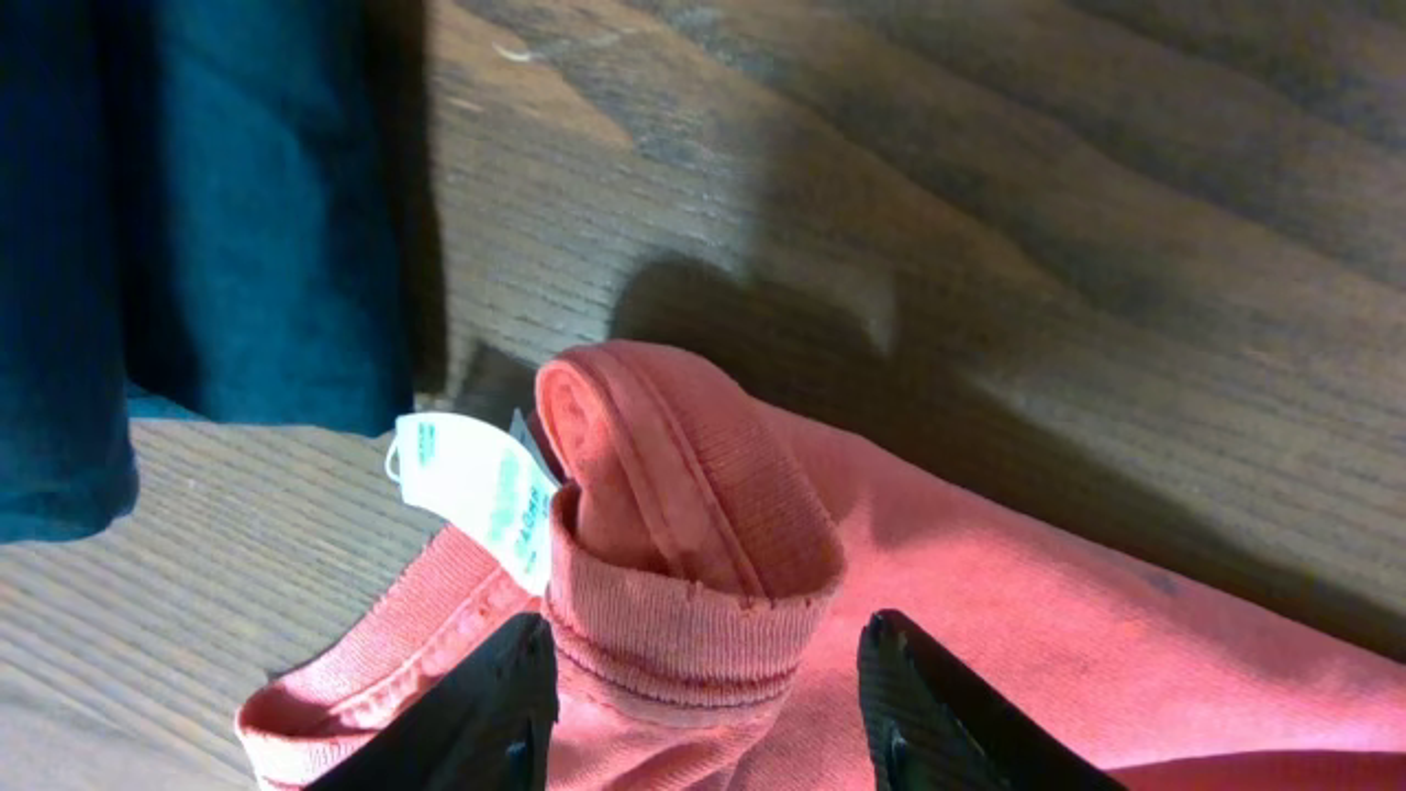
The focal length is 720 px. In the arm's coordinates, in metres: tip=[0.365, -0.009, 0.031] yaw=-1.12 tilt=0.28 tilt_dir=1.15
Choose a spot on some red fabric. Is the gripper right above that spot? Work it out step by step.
Red fabric: at (726, 497)
Spot straight below the gripper: (702, 643)
Gap right in the picture ≈ 0.001 m
Gap up in the picture ≈ 0.017 m
Picture right, in the arm's axes = (cos(yaw), sin(yaw)) = (cos(-1.12), sin(-1.12)) = (0.436, -0.900)
Picture up, in the arm's axes = (-sin(yaw), cos(yaw)) = (0.900, 0.436)
Move = gap right · picture right + gap up · picture up = 0.001 · (0.436, -0.900) + 0.017 · (0.900, 0.436) = (0.016, 0.007) m
New position = tip + move = (0.365, -0.009) + (0.016, 0.007) = (0.381, -0.002) m
Length of the move = √(0.016² + 0.007²) = 0.017 m
Lined up (within 0.02 m)? 0.017 < 0.02, so yes
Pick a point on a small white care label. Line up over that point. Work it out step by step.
Small white care label: at (471, 475)
Spot straight below the gripper: (702, 643)
Gap right in the picture ≈ -0.052 m
Gap up in the picture ≈ 0.008 m
Picture right, in the arm's axes = (cos(yaw), sin(yaw)) = (cos(-1.12), sin(-1.12)) = (0.436, -0.900)
Picture up, in the arm's axes = (-sin(yaw), cos(yaw)) = (0.900, 0.436)
Move = gap right · picture right + gap up · picture up = -0.052 · (0.436, -0.900) + 0.008 · (0.900, 0.436) = (-0.015, 0.050) m
New position = tip + move = (0.365, -0.009) + (-0.015, 0.050) = (0.350, 0.041) m
Length of the move = √((-0.015)² + 0.050²) = 0.052 m
Lined up already (within 0.02 m)? 0.052 ≥ 0.02, so no
